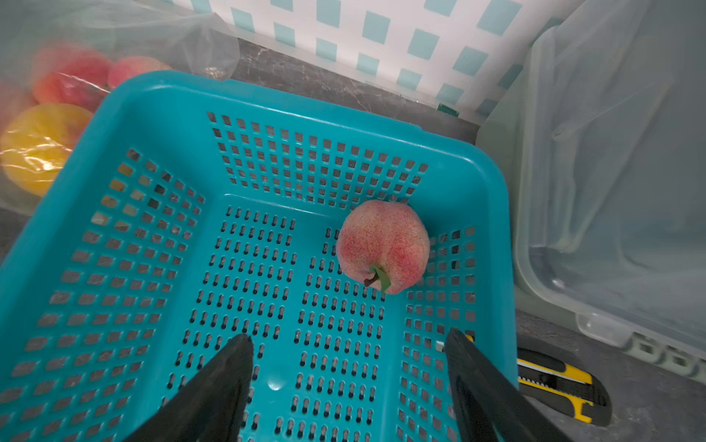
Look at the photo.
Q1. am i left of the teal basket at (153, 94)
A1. No

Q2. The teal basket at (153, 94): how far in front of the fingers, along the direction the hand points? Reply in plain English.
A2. Close to 116 mm.

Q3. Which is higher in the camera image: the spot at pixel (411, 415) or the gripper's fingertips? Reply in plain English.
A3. In the camera image, the gripper's fingertips appear higher than the spot at pixel (411, 415).

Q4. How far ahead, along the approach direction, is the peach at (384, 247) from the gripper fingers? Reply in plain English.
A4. Estimated 91 mm.

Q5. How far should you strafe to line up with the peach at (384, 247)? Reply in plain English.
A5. Probably 25 mm right.

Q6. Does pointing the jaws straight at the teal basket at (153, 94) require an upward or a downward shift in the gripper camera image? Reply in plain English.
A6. Head up to aim at the teal basket at (153, 94).

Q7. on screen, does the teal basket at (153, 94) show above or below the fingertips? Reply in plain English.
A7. In the image, the teal basket at (153, 94) is above the fingertips.

